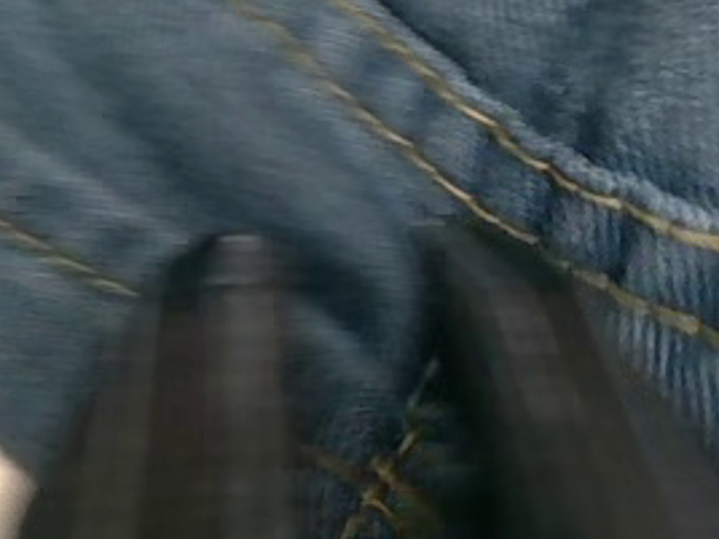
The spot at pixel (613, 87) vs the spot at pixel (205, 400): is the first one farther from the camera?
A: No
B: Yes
B
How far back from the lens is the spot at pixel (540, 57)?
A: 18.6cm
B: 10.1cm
B
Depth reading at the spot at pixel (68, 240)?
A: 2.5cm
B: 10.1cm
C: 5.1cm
B
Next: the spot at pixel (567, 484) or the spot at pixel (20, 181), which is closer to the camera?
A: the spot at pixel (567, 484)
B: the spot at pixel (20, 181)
A
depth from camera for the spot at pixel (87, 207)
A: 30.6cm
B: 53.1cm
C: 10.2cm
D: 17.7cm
C
